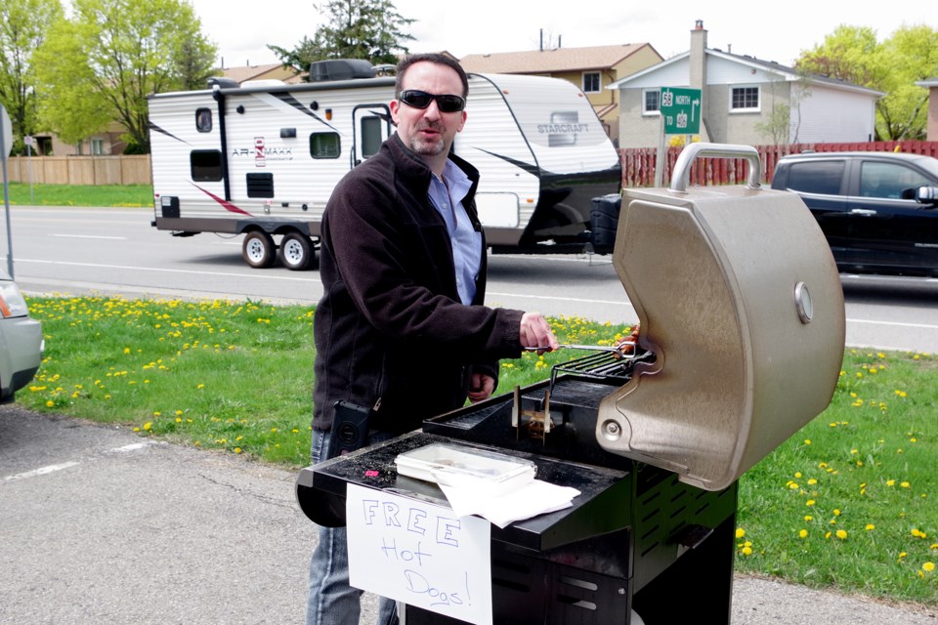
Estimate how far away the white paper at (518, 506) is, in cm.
189.7
